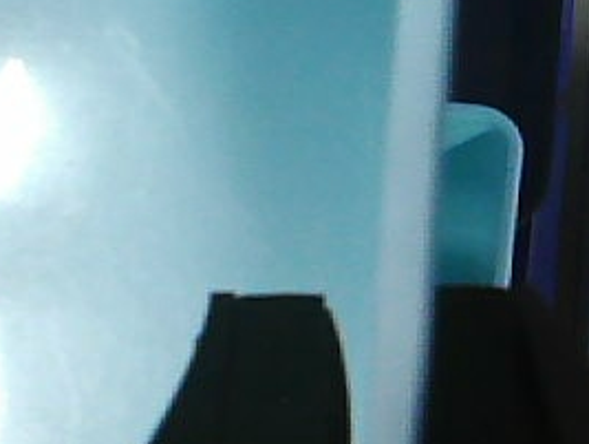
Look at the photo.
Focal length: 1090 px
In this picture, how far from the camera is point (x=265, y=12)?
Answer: Around 9 inches.
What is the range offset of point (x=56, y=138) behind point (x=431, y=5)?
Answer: Roughly 4 inches farther from the camera.
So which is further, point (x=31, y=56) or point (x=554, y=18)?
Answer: Point (x=554, y=18) is deeper.
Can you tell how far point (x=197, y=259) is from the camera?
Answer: About 8 inches from the camera.
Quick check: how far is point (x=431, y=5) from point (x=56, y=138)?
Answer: About 5 inches, straight-line.
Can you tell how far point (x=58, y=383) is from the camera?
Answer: It's about 8 inches away.
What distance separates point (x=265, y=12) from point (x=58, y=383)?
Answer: I'd say 3 inches.
